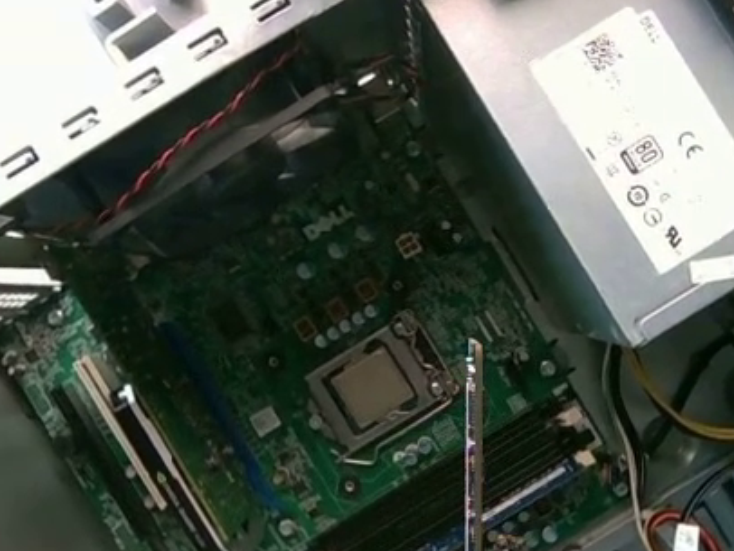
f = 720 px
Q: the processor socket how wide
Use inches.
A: 2.6
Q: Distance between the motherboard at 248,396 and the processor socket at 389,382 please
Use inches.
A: 2.9
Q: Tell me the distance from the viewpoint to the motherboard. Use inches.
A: 14.5
